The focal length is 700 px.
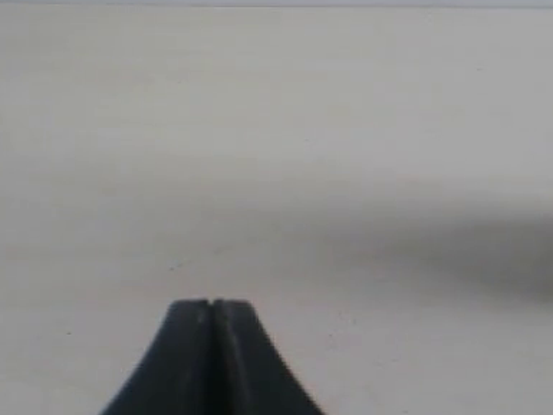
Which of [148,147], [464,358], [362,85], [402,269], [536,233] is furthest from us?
[362,85]

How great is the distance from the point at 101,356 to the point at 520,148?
0.32m

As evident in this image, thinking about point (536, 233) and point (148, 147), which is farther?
point (148, 147)

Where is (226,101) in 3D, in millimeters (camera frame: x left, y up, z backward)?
(37, 78, -513)

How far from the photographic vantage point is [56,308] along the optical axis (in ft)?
1.13

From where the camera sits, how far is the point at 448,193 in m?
0.45

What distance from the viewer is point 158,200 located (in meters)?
0.42

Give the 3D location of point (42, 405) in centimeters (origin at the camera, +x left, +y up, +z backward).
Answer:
(10.0, -8.5, -30.2)

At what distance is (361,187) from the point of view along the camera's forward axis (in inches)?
17.46

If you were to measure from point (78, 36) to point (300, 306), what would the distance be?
339 mm

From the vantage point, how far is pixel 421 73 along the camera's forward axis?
0.57 m

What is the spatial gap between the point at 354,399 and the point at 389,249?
10.5 centimetres

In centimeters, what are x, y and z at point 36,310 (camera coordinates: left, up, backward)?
(11.7, -5.1, -34.1)

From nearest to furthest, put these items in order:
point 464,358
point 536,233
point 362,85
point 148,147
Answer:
point 464,358
point 536,233
point 148,147
point 362,85

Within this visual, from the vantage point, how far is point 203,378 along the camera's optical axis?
0.09m

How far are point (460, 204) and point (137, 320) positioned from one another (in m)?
0.21

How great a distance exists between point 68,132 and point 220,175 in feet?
0.36

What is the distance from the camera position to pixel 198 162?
450 mm

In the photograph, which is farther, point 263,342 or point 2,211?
point 2,211

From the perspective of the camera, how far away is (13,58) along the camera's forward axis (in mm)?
538

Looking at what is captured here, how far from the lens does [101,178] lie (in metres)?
0.43

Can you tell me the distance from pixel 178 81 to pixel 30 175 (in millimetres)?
152

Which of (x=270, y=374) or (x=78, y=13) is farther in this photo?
(x=78, y=13)
